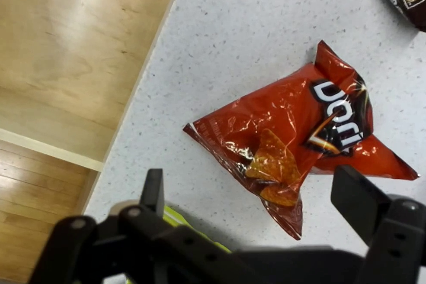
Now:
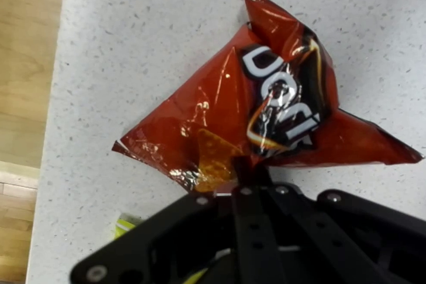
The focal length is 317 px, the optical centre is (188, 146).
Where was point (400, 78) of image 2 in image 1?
[395, 115]
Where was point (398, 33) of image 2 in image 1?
[398, 83]
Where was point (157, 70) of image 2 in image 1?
[219, 88]
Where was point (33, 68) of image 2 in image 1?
[84, 69]
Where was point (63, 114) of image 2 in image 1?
[138, 113]
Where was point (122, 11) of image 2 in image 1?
[203, 41]
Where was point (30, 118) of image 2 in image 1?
[73, 112]
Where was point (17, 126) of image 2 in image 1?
[64, 118]
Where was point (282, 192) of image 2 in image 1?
on the gripper
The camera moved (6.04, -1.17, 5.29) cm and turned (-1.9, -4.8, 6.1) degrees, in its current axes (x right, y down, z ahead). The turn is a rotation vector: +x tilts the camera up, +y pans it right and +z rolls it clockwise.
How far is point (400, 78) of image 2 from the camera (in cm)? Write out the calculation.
Same point in image 1: (395, 115)
Lens distortion: small
With the camera's turn undone = (395, 115) rotated by (1.9, 4.8, -6.1) degrees = (431, 77)
Parallax in x = 431 − 400 = 31 px
Pixels from centre = 431 − 188 = 243 px
Depth = (focal length × move right − pixels from centre × move ahead) ÷ parallax = (317 × 6.04 − 243 × 5.29) ÷ 31 = (1914.68 − 1285.47) ÷ 31 = 629.21 ÷ 31 = 20.3 cm
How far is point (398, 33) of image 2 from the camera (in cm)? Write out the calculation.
Same point in image 1: (398, 83)
Lens distortion: small
With the camera's turn undone = (398, 83) rotated by (1.9, 4.8, -6.1) degrees = (431, 43)
Parallax in x = 431 − 398 = 33 px
Pixels from centre = 431 − 188 = 243 px
Depth = (focal length × move right − pixels from centre × move ahead) ÷ parallax = (317 × 6.04 − 243 × 5.29) ÷ 33 = (1914.68 − 1285.47) ÷ 33 = 629.21 ÷ 33 = 19.1 cm
